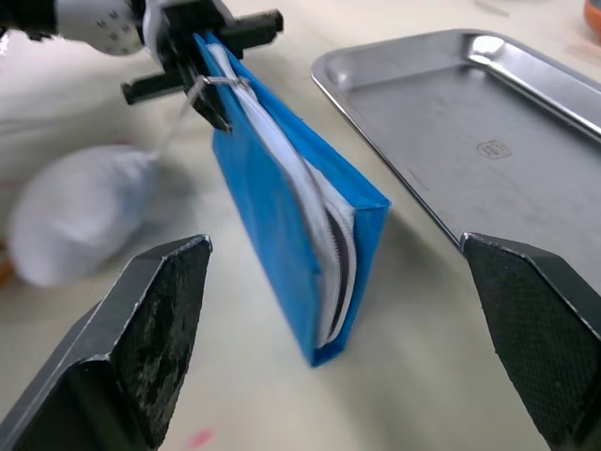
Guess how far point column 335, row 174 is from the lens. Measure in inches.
5
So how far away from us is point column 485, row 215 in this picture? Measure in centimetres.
22
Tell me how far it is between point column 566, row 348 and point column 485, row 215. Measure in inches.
7
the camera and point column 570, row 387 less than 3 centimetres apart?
no
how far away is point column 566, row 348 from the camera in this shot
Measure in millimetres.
63
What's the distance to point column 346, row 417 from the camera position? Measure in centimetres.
15
